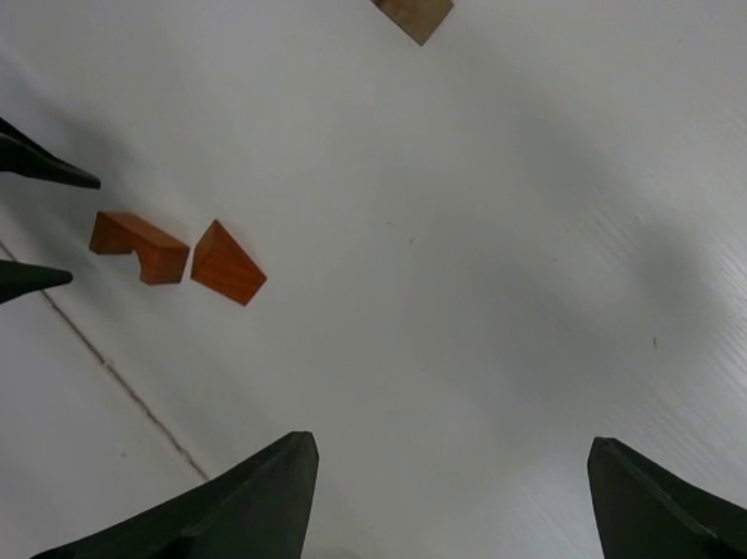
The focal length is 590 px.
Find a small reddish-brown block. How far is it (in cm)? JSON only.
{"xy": [223, 266], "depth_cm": 39.5}
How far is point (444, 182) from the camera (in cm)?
35.7
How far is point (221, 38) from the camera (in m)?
0.39
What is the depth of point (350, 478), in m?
0.42
